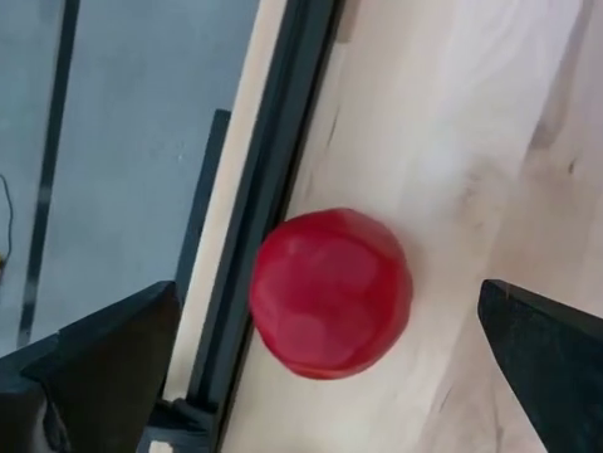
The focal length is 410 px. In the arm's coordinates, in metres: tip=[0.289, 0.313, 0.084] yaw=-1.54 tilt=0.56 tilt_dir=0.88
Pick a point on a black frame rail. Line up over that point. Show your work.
Black frame rail: pixel (261, 189)
Where the gripper would land: (361, 287)
Error right in the picture ~ -0.056 m
Error up in the picture ~ 0.039 m
Picture right, in the arm's axes = (cos(yaw), sin(yaw)) = (cos(-1.54), sin(-1.54)) = (0.031, -1.000)
Picture up, in the arm's axes = (-sin(yaw), cos(yaw)) = (1.000, 0.031)
Move = error right * picture right + error up * picture up = -0.056 * (0.031, -1.000) + 0.039 * (1.000, 0.031) = (0.037, 0.057) m
New position = tip + move = (0.289, 0.313) + (0.037, 0.057) = (0.326, 0.370) m
Length of the move = sqrt(0.037**2 + 0.057**2) = 0.068 m
Lined up before the move (within 0.02 m)? 0.068 >= 0.02, so no
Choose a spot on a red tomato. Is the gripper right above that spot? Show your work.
Red tomato: pixel (333, 292)
Where the gripper would land: (361, 287)
Error right in the picture ~ -0.009 m
Error up in the picture ~ -0.002 m
Picture right, in the arm's axes = (cos(yaw), sin(yaw)) = (cos(-1.54), sin(-1.54)) = (0.031, -1.000)
Picture up, in the arm's axes = (-sin(yaw), cos(yaw)) = (1.000, 0.031)
Move = error right * picture right + error up * picture up = -0.009 * (0.031, -1.000) + (-0.002) * (1.000, 0.031) = (-0.002, 0.009) m
New position = tip + move = (0.289, 0.313) + (-0.002, 0.009) = (0.287, 0.322) m
Length of the move = sqrt((-0.002)**2 + 0.009**2) = 0.009 m
Lined up (within 0.02 m)? 0.009 < 0.02, so yes
